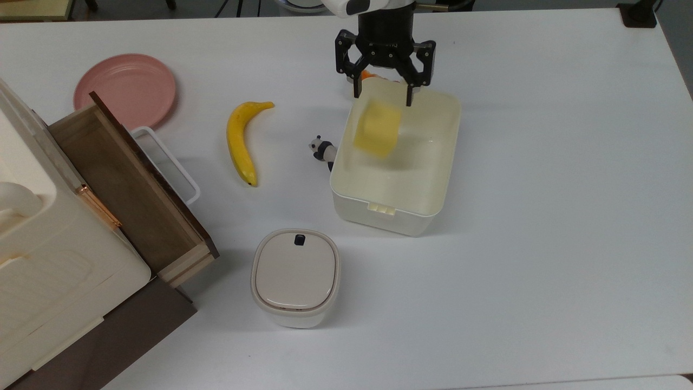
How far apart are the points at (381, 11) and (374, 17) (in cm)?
1.2
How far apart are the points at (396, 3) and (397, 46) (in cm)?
8.2
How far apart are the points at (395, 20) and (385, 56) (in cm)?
7.3
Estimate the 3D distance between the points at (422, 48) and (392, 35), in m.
0.06
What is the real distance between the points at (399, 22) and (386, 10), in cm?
2.3
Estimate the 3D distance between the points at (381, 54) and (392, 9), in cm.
7.2
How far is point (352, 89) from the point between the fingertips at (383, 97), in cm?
5.0
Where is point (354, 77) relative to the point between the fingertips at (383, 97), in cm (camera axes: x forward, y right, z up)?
-2.8, -4.6, 2.5
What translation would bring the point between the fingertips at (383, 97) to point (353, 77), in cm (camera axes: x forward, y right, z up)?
-2.8, -4.8, 2.6
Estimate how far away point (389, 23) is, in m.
0.62
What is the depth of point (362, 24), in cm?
64.0
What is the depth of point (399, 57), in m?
0.68
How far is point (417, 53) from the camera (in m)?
0.68
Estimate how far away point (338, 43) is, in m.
0.69
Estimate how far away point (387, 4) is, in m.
0.59
